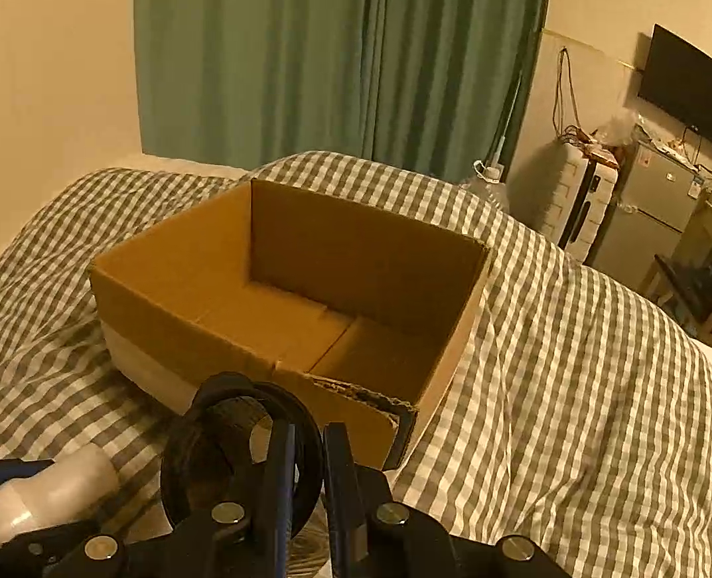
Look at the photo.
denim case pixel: Not in the image
distance from camera to the spot at (577, 282): 0.463 meters
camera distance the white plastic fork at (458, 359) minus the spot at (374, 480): Not in this picture
